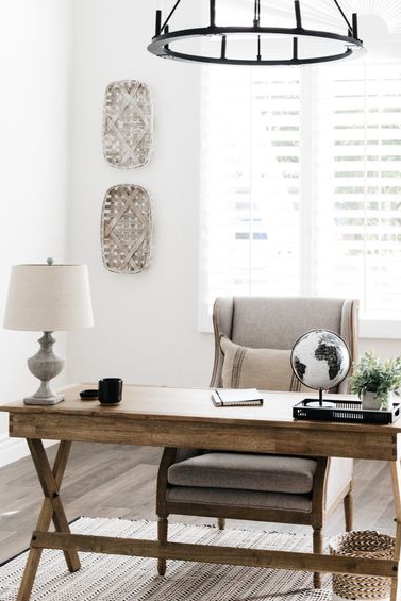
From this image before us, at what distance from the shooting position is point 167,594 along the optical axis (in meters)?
3.88

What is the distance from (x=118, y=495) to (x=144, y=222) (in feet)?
6.14

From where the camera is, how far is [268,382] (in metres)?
4.36

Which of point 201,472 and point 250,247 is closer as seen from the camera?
point 201,472

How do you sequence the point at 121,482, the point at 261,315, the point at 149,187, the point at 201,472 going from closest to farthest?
the point at 201,472 < the point at 261,315 < the point at 121,482 < the point at 149,187

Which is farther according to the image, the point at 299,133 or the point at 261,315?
the point at 299,133

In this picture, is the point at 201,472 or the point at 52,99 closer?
the point at 201,472

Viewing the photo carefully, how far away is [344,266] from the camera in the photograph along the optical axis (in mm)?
6204

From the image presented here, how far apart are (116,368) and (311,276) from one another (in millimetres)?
1340

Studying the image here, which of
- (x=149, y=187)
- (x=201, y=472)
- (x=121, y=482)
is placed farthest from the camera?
(x=149, y=187)

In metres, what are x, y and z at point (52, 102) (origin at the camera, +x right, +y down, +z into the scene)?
(-0.88, -1.18, 6.45)

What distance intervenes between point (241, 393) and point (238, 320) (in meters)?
0.73

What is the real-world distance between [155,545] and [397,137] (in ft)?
10.5

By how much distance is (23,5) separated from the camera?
6043mm

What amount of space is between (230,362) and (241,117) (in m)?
2.32

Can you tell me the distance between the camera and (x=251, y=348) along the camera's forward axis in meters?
4.52

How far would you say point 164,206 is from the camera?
653cm

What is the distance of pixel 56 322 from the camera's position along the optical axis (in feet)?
12.1

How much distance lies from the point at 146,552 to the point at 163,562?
390 millimetres

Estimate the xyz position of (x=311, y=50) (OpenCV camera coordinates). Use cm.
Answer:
(67, -152, 653)

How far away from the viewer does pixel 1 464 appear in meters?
5.94

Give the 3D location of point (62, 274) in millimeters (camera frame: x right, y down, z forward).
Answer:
(-475, -89, 3757)

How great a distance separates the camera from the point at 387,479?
5.65 metres
